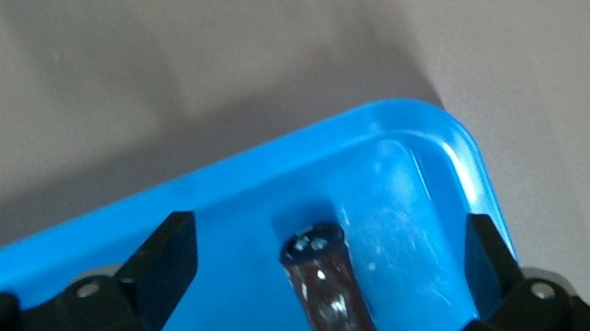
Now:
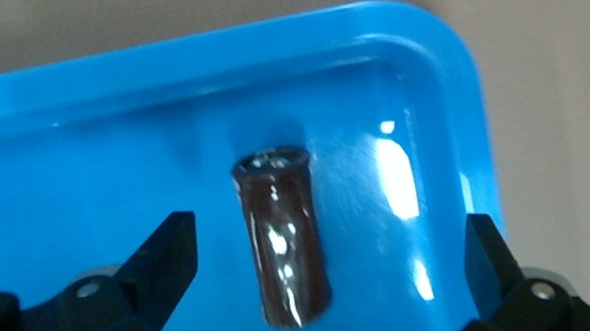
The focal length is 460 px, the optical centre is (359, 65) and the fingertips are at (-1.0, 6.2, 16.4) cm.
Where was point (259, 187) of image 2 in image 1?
[306, 272]
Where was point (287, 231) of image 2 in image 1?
[337, 303]
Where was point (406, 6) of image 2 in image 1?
[405, 101]
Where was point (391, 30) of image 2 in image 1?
[397, 123]
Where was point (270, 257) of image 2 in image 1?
[326, 326]
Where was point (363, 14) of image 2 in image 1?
[370, 114]
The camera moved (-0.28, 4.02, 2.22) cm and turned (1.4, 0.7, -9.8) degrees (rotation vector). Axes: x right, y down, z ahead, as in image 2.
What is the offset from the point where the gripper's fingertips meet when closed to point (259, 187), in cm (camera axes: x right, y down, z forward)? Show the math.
Same point in image 1: (306, 272)
Lens distortion: small
Without the rotation = (306, 272) rotated by (-1.4, -0.7, 9.8) degrees = (264, 273)
Shift in y = 273 - 187 = 86 px
Pixels from centre = 273 - 65 = 208 px
Depth = (focal length * move down - pixels from centre * move ahead) / shift = (460 * 4.02 - 208 * 2.22) / 86 = (1849.2 - 461.76) / 86 = 1387.44 / 86 = 16.1 cm
Right of the camera = (x - centre x) * depth / focal length = (259 - 359) * 16.1 / 460 = -3.5 cm
Down from the camera = (y - centre y) * depth / focal length = (187 - 65) * 16.1 / 460 = 4.3 cm
From the fingertips = (right, down, depth) - fingertips = (-3.5, 4.3, 16.1) - (-1.0, 6.2, 16.4) = (-2.5, -1.9, -0.3) cm
Is that point where the fingertips would close? no
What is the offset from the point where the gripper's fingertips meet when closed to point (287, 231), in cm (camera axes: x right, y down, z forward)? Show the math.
Same point in image 1: (337, 303)
Lens distortion: small
Without the rotation = (337, 303) rotated by (-1.4, -0.7, 9.8) degrees = (289, 310)
Shift in y = 310 - 231 = 79 px
Pixels from centre = 310 - 65 = 245 px
Depth = (focal length * move down - pixels from centre * move ahead) / shift = (460 * 4.02 - 245 * 2.22) / 79 = (1849.2 - 543.9) / 79 = 1305.3 / 79 = 16.5 cm
Right of the camera = (x - centre x) * depth / focal length = (287 - 359) * 16.5 / 460 = -2.6 cm
Down from the camera = (y - centre y) * depth / focal length = (231 - 65) * 16.5 / 460 = 6.0 cm
From the fingertips = (right, down, depth) - fingertips = (-2.6, 6.0, 16.5) - (-1.0, 6.2, 16.4) = (-1.6, -0.2, 0.1) cm
Is that point where the fingertips would close? yes
